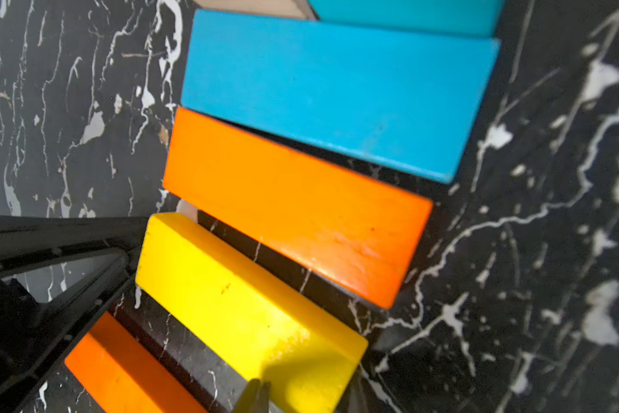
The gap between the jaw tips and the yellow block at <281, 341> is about 0.022 m.
